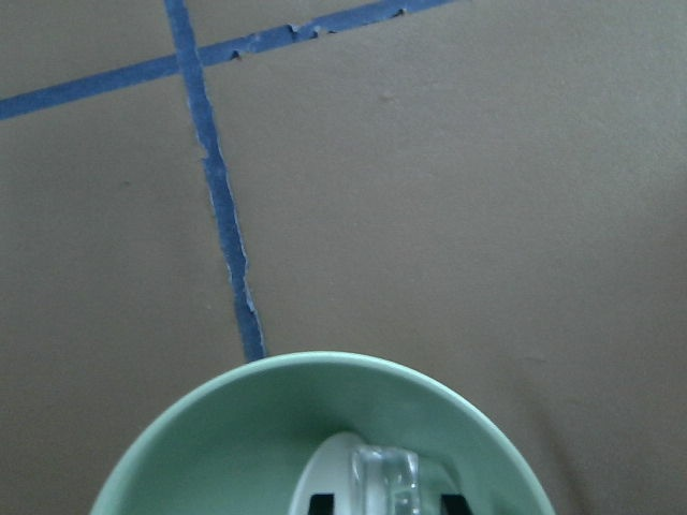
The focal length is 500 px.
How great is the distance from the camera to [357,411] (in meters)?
0.172

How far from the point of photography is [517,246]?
0.204 meters

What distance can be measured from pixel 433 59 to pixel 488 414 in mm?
152

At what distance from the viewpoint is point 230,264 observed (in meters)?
0.205

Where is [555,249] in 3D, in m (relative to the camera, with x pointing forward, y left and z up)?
(0.204, -0.086, 0.003)

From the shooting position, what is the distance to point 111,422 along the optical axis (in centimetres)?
19.5

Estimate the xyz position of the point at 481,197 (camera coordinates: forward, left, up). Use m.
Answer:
(0.208, -0.057, 0.024)

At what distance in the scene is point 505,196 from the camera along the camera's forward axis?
20.8 cm

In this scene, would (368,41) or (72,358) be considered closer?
(72,358)

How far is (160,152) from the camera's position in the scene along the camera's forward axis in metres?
0.215

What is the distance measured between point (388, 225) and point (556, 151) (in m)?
0.079

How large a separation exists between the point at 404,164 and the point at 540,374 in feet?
0.332

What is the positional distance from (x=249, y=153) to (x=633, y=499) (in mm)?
204

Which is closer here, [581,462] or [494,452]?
[494,452]

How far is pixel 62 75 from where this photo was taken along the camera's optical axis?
0.731 ft

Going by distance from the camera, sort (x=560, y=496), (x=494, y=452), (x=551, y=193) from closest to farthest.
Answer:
(x=494, y=452) < (x=560, y=496) < (x=551, y=193)

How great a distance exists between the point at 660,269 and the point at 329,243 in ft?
0.444

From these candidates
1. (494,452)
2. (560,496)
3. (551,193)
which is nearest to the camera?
(494,452)

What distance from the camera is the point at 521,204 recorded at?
0.681ft

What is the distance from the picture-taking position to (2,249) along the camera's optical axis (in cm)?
20.9

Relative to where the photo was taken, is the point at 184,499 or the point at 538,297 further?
the point at 538,297

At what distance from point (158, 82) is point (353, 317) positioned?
135 mm

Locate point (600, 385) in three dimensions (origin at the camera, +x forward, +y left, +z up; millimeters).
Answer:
(193, -100, -51)
